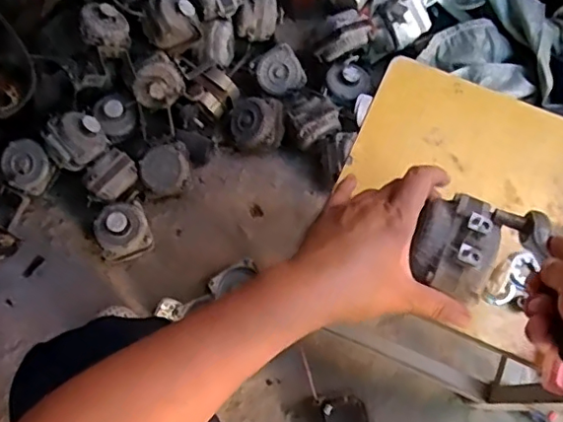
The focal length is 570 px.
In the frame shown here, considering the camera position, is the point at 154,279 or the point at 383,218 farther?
the point at 154,279

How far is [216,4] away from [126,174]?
12.41 inches

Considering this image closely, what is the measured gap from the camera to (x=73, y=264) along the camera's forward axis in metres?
0.92

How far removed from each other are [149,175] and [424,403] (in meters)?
0.56

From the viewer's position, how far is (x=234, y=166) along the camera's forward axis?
1.00 m

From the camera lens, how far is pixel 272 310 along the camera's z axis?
1.225 feet

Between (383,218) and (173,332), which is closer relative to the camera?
(173,332)

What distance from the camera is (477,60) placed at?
997 mm

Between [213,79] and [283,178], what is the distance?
0.21 meters

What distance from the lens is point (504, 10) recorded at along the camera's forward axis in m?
1.02

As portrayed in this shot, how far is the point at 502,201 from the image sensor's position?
0.52 meters

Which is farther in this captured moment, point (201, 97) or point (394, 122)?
point (201, 97)

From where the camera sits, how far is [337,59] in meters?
0.99

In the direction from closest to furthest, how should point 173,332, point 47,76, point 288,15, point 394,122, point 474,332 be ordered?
point 173,332
point 474,332
point 394,122
point 47,76
point 288,15

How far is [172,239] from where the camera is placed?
0.95 metres

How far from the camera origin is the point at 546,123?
0.56 meters

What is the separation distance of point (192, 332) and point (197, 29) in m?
0.70

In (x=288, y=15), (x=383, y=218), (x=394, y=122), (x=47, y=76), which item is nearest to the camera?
(x=383, y=218)

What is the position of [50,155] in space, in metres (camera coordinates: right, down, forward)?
(-0.364, -0.088, 0.887)

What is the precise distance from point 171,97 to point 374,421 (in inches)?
23.85

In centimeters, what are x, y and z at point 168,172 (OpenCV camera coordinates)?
(-18.2, -6.2, 90.8)

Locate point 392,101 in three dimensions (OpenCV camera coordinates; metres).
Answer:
(0.105, -0.104, 0.541)

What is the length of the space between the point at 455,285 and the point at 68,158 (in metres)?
0.66
